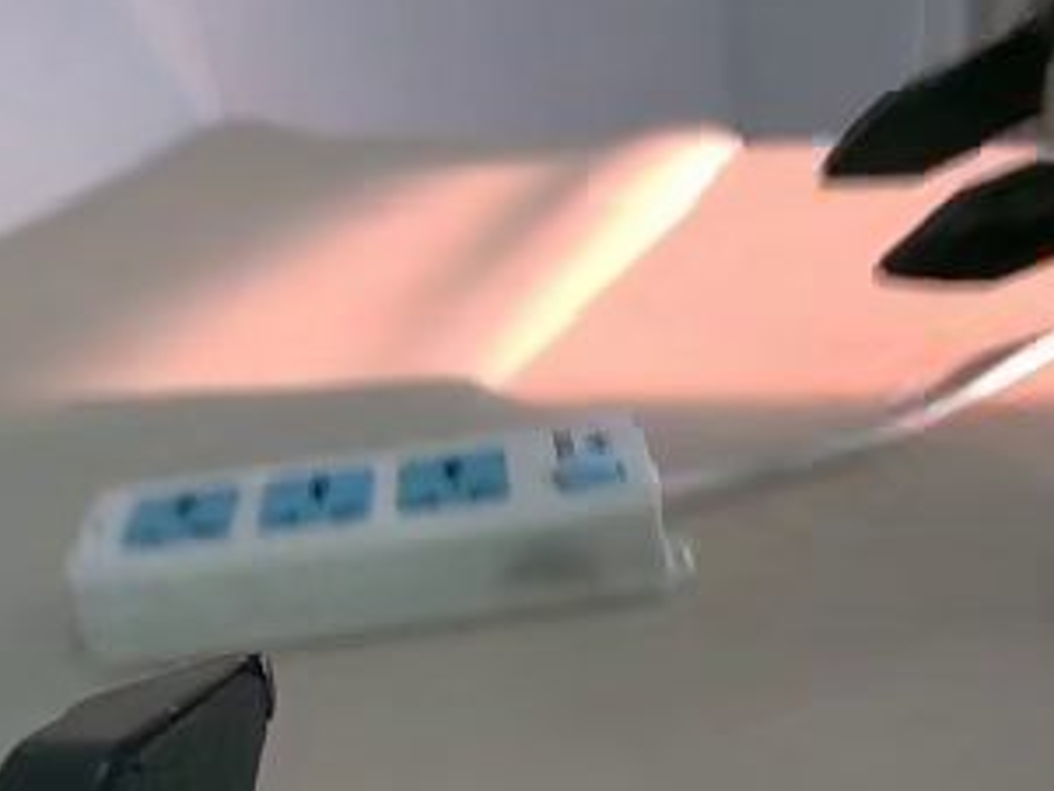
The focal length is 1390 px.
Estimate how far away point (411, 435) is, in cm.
54.9
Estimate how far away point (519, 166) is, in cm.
82.7
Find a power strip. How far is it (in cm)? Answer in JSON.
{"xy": [467, 526], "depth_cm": 42.0}
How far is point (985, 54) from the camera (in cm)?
40.8
